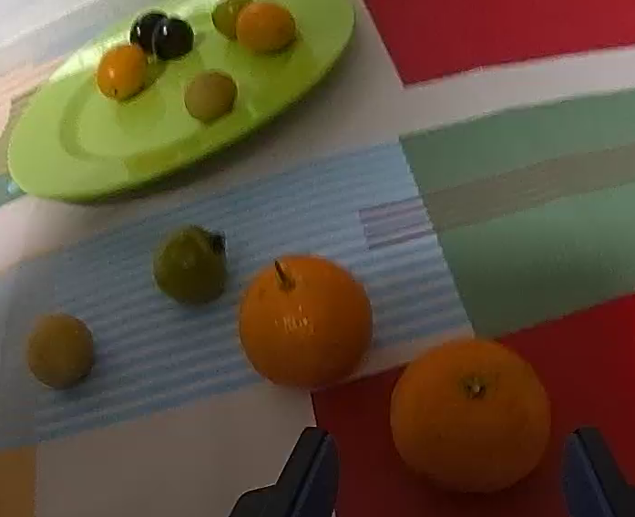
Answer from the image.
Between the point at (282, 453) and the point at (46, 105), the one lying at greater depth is the point at (46, 105).
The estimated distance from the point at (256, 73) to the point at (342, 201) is 11.8 cm.
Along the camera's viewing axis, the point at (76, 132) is 31.2 cm out.
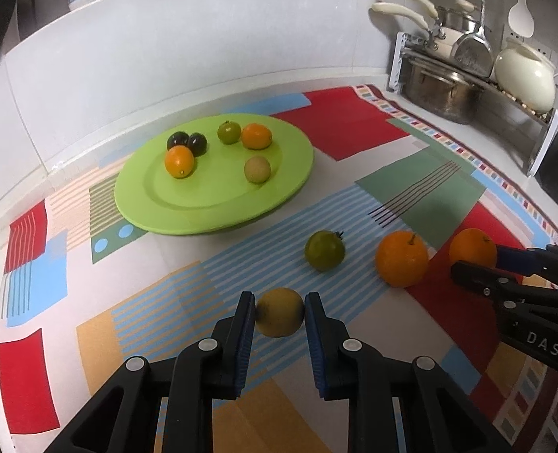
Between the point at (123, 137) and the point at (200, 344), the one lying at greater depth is the point at (123, 137).
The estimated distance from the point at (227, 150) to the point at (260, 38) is 20.5 cm.
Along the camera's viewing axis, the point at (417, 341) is 13.2 cm out.
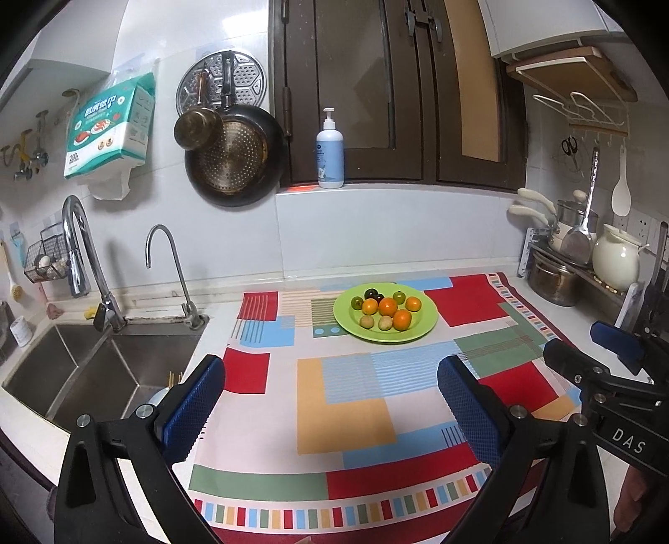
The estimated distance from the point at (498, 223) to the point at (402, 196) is 31.5 cm.
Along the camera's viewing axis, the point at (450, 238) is 61.3 cm out.
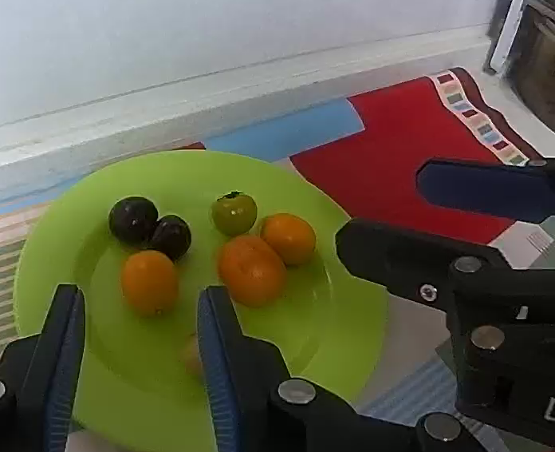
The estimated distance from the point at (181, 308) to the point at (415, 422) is 15.5 cm.
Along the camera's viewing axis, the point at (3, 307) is 25.2 cm out.
